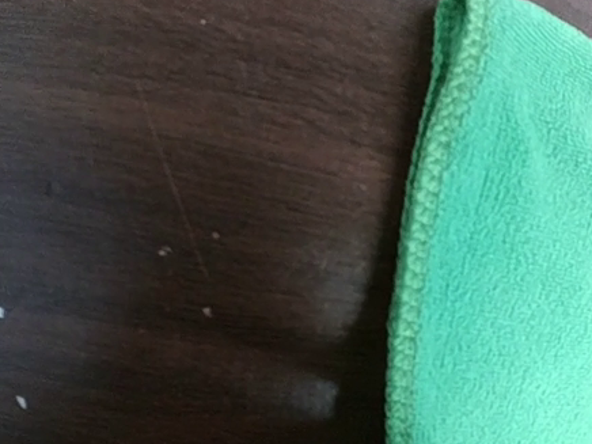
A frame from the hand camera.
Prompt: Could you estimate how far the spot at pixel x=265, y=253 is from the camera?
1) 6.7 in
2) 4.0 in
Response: 2

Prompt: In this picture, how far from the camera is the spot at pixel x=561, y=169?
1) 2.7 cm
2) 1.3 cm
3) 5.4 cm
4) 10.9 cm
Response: 4

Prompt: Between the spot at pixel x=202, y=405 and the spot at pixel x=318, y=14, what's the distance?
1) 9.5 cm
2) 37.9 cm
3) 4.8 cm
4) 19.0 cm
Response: 1

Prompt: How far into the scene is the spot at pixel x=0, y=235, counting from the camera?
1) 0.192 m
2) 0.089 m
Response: 2

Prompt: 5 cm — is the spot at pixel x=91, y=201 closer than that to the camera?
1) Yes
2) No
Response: 2

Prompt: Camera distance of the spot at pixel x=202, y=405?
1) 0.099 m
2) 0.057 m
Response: 1

